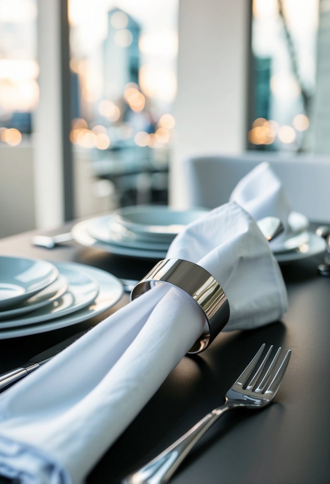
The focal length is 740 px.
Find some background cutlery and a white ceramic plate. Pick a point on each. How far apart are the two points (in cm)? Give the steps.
Background cutlery: pixel (51, 240), depth: about 83.9 cm
White ceramic plate: pixel (156, 221), depth: about 88.4 cm
Difference in the image plane: about 12.2 cm
Depth difference = 88.4 - 83.9 = 4.5 cm
Straight-line distance = sqrt(difference in the image plane^2 + depth difference^2) = sqrt(12.2^2 + 4.5^2) = 13.0 cm
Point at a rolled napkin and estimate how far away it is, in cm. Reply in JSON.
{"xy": [268, 201], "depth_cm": 79.3}
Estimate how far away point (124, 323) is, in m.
0.525
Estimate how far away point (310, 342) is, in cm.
59.4
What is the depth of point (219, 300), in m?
0.548
